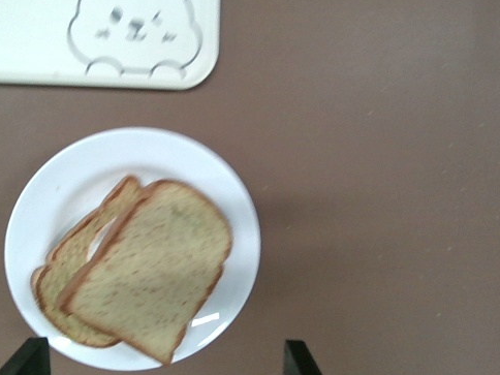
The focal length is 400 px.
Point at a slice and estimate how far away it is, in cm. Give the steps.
Location: (156, 267)
Edge pixels: (111, 334), (196, 190)
Span in pixels = sqrt((196 - 111)^2 + (334 - 190)^2) = 167 px
Physical span ≈ 13.8 cm
Depth = focal length * physical span / span in pixels = 400 * 13.8 / 167 = 33.1 cm
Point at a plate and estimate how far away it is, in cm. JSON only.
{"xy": [71, 184], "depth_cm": 34.3}
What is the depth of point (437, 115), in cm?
42.6
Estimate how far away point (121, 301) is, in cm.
32.3
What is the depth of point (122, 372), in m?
0.410
